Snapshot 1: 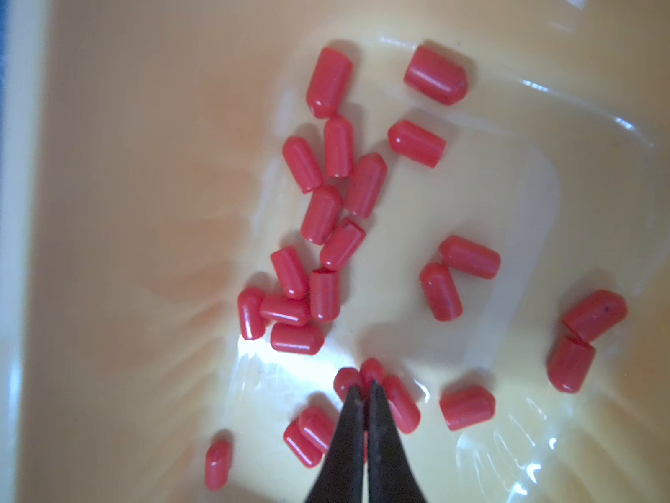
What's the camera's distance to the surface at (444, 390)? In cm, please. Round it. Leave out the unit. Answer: 11
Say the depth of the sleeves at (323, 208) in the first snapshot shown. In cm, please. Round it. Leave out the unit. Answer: 10
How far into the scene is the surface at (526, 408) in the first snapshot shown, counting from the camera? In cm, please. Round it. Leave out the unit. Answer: 10
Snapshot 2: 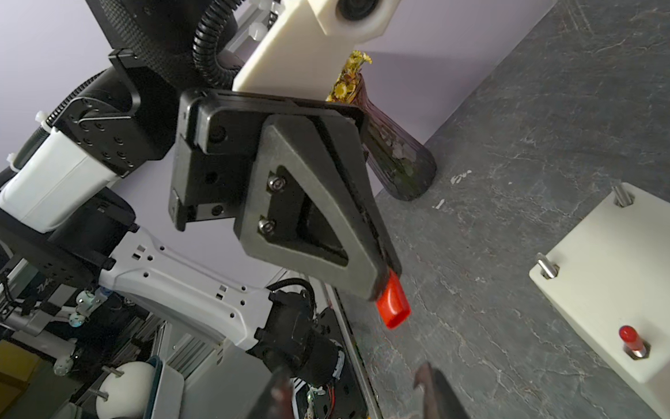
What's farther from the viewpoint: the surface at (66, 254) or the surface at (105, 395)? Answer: surface at (105, 395)
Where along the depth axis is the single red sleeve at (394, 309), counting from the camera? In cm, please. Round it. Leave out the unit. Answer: 14
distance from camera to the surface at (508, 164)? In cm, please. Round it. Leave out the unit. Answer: 57
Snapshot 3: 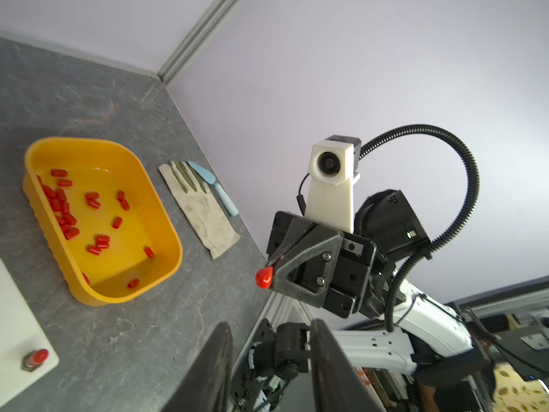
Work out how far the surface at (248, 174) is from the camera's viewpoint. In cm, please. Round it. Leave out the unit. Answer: 74
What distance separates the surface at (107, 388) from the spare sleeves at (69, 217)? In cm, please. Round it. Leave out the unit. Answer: 23
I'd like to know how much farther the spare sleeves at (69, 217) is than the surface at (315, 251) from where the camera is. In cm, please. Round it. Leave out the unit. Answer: 17
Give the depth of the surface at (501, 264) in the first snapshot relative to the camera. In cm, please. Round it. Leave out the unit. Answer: 9
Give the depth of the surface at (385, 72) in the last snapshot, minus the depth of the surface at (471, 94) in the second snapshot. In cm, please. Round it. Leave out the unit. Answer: -15
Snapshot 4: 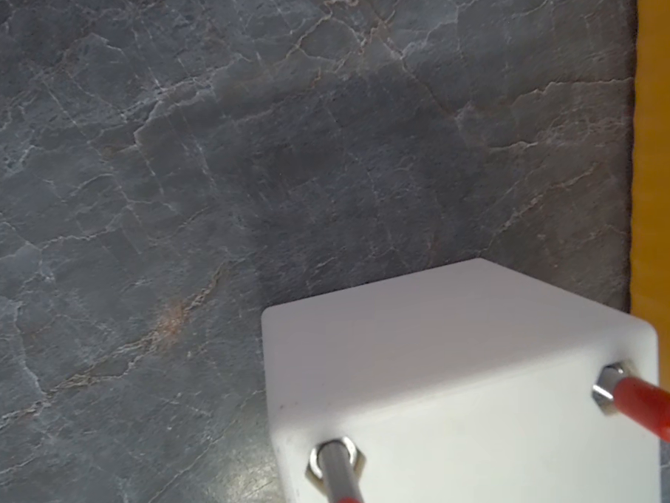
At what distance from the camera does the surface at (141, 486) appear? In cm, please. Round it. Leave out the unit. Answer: 23
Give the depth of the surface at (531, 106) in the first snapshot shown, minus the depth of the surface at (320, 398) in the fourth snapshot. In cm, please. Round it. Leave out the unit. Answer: -4
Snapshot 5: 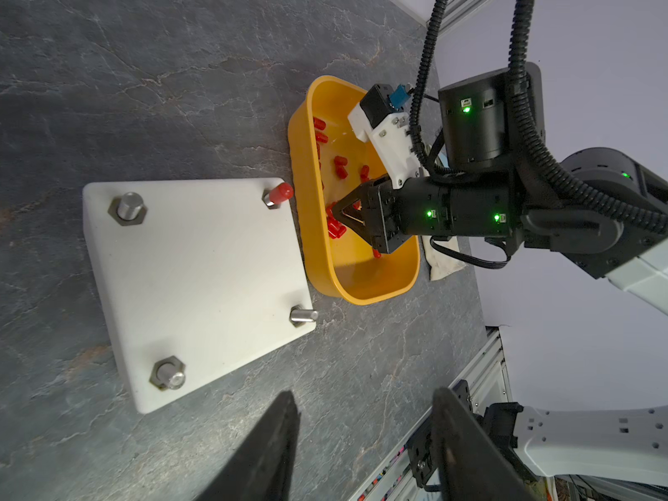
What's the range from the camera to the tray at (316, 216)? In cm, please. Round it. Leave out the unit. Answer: 29
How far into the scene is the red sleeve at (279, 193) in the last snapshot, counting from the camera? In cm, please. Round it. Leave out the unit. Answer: 19
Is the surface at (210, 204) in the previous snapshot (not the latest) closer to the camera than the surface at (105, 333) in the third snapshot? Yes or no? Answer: yes
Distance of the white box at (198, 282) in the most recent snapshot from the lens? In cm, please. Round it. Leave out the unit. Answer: 17
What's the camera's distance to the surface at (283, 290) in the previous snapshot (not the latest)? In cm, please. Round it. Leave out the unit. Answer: 23
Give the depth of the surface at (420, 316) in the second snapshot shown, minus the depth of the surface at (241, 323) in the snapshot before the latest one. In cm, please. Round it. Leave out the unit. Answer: 31
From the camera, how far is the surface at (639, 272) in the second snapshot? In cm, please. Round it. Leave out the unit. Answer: 27
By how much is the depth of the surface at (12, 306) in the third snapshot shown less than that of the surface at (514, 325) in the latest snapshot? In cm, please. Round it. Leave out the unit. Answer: 45
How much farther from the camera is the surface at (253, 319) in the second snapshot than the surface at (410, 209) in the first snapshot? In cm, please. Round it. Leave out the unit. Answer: 41
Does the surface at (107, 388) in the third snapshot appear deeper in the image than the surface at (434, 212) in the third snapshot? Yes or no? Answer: no
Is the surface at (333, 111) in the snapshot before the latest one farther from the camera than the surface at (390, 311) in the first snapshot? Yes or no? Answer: yes
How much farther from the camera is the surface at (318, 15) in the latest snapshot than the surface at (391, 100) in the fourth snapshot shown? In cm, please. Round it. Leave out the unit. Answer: 18
